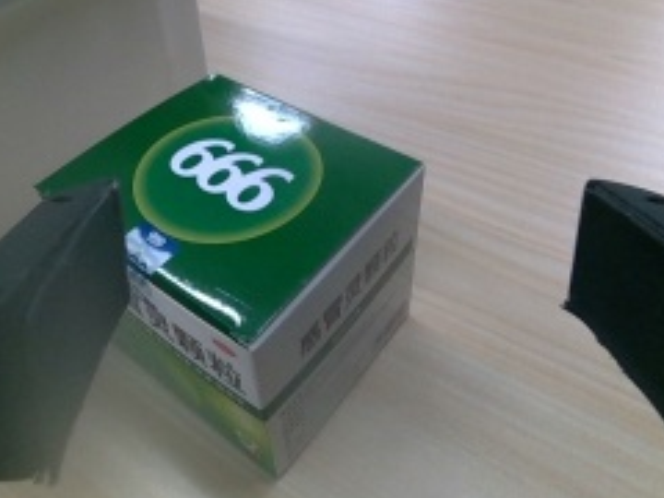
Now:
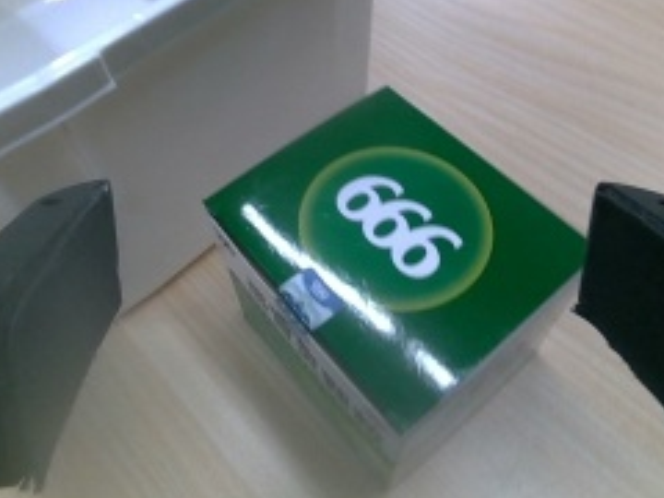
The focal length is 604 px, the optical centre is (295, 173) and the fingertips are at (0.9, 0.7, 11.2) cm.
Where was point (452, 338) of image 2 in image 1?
[291, 254]
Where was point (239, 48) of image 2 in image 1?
[59, 41]
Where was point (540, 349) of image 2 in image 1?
[410, 311]
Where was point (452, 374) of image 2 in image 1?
[295, 283]
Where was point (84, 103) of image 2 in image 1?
out of view
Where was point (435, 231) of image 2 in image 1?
[268, 172]
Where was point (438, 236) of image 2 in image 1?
[271, 175]
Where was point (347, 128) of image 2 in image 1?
[177, 108]
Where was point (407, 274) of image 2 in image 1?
[242, 209]
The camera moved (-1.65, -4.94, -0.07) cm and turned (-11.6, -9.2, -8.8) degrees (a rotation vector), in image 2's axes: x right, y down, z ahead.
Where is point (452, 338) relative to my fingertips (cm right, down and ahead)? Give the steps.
Same point in image 1: (291, 254)
Lens distortion: small
Without the rotation = (291, 254) rotated by (11.6, 9.2, 8.8) degrees = (385, 138)
Parallax in y = 138 − 338 = -200 px
Pixels from centre = 138 − 173 = -35 px
Depth = (focal length × move down − pixels from centre × move ahead) / parallax = (604 × (-4.94) − (-35) × (-0.07)) / (-200) = (-2983.76 − 2.45) / (-200) = -2986.21 / (-200) = 14.9 cm
Right of the camera = (x − centre x) × depth / focal length = (452 − 295) × 14.9 / 604 = 3.9 cm
Down from the camera = (y − centre y) × depth / focal length = (338 − 173) × 14.9 / 604 = 4.1 cm
Offset = (right, down, depth) − fingertips = (3.9, 4.1, 14.9) − (0.9, 0.7, 11.2) = (3.0, 3.4, 3.7) cm
Between the fingers? no
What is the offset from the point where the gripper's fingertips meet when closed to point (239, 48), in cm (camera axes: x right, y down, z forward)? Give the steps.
Same point in image 1: (59, 41)
Lens distortion: small
Without the rotation = (59, 41) rotated by (11.6, 9.2, 8.8) degrees = (185, -114)
Parallax in y = -114 − 48 = -162 px
Pixels from centre = -114 − 173 = -287 px
Depth = (focal length × move down − pixels from centre × move ahead) / parallax = (604 × (-4.94) − (-287) × (-0.07)) / (-162) = (-2983.76 − 20.09) / (-162) = -3003.85 / (-162) = 18.5 cm
Right of the camera = (x − centre x) × depth / focal length = (239 − 295) × 18.5 / 604 = -1.7 cm
Down from the camera = (y − centre y) × depth / focal length = (48 − 173) × 18.5 / 604 = -3.8 cm
Offset = (right, down, depth) − fingertips = (-1.7, -3.8, 18.5) − (0.9, 0.7, 11.2) = (-2.6, -4.5, 7.3) cm
Between the fingers? no
